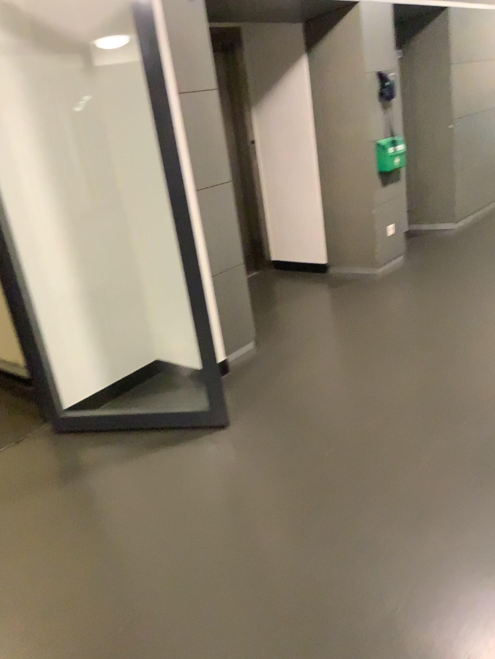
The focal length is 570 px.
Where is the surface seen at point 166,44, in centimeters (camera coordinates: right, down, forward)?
(-36, -127, 255)

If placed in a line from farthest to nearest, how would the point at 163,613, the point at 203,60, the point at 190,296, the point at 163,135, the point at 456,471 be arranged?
the point at 203,60
the point at 190,296
the point at 163,135
the point at 456,471
the point at 163,613

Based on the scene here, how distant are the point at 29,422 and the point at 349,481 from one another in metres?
1.89

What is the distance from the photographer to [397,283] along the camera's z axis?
4.52 meters

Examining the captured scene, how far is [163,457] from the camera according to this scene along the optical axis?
2.69 metres

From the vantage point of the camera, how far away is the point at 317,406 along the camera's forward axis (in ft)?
9.53

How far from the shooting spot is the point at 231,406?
3043 mm

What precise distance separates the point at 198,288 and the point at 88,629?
151 cm

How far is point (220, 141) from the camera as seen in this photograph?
3.39 meters

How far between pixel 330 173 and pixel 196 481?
127 inches

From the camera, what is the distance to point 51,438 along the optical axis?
3025mm

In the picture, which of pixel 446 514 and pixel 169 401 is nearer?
pixel 446 514

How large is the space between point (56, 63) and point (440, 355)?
8.36ft

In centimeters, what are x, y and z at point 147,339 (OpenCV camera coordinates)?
(-61, 6, 352)

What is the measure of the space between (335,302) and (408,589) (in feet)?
9.10

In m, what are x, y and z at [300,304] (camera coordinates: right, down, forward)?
(0.41, -0.19, 4.40)

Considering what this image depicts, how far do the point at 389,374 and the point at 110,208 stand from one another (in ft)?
5.92

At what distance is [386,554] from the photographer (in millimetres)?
1917

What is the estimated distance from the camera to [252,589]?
6.13 ft

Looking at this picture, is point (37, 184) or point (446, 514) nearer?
point (446, 514)

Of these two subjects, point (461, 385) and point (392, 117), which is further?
point (392, 117)

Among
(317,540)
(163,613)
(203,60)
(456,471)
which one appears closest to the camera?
(163,613)

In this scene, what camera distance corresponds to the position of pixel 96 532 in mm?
2259
